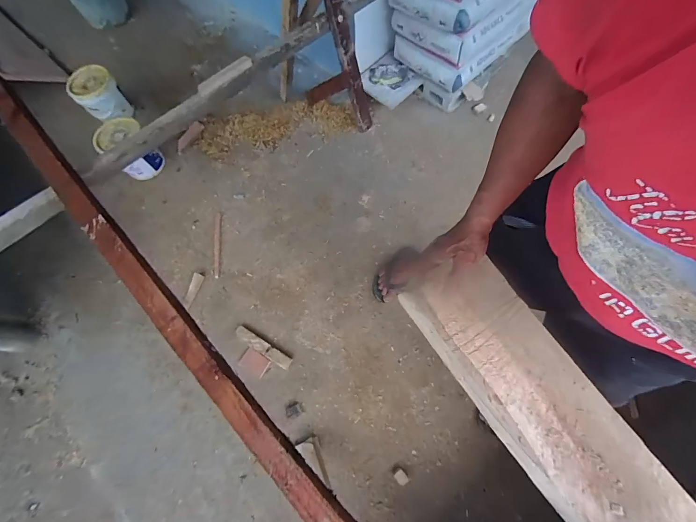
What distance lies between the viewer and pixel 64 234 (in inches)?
54.34

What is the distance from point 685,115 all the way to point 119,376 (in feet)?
5.065

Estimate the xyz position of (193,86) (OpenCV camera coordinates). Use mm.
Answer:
(-864, -974, 1780)

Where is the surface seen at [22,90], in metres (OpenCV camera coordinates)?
(-1.514, -0.792, 1.479)

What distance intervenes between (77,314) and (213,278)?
53.8 cm

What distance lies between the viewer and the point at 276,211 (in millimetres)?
1385

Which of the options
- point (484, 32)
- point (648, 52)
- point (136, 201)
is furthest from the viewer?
point (136, 201)

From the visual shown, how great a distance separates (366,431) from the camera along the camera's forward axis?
3.507 ft

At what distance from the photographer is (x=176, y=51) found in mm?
1744

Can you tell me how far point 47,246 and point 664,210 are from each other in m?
1.840

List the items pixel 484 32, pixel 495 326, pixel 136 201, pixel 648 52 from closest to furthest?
pixel 648 52 → pixel 495 326 → pixel 484 32 → pixel 136 201

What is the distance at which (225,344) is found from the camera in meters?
1.184

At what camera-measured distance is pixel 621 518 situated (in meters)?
0.436

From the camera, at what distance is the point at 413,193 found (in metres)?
1.355

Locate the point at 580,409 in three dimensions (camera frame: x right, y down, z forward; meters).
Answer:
(0.345, 0.221, 0.472)

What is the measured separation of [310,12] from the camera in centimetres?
109.8

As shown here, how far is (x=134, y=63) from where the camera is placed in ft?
5.507

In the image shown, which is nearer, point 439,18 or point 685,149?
point 685,149

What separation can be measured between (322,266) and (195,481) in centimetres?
82.4

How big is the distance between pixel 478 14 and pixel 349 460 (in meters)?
1.614

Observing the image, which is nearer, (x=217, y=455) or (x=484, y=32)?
(x=217, y=455)

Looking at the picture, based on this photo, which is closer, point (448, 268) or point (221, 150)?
point (448, 268)

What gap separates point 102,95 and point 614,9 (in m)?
1.906
